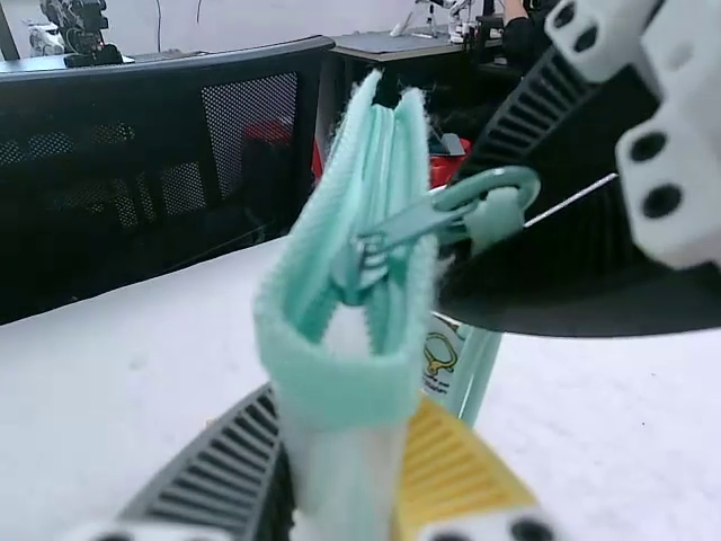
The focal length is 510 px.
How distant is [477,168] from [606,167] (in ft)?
0.10

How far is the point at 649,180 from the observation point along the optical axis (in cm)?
7.5

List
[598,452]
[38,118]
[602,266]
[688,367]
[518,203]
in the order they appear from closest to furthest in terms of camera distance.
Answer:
[602,266], [518,203], [598,452], [688,367], [38,118]

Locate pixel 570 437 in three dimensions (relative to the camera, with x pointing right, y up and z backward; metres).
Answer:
(0.127, -0.100, -0.309)

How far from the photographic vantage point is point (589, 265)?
0.298ft

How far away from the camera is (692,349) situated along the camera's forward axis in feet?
1.22

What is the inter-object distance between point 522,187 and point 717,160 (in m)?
0.05

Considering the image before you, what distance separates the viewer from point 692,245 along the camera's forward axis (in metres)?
0.07

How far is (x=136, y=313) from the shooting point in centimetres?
43.2

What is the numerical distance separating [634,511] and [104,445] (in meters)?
0.31

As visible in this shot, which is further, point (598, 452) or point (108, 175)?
point (108, 175)

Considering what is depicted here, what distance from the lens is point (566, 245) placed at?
0.10 meters

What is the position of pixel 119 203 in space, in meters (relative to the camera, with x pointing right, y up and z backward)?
(-0.267, 0.077, -0.568)

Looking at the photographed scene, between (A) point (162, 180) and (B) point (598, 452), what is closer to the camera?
(B) point (598, 452)

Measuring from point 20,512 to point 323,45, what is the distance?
505 mm

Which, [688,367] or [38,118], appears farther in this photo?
[38,118]

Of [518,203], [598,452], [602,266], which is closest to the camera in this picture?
[602,266]

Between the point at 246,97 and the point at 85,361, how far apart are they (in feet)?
1.06

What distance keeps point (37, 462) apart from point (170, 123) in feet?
1.15

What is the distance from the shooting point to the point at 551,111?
0.392ft

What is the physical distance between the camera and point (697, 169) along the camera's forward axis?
0.228 feet

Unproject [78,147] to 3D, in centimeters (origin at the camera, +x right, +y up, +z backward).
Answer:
(-27.2, 12.1, -49.4)

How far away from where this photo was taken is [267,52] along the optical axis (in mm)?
531
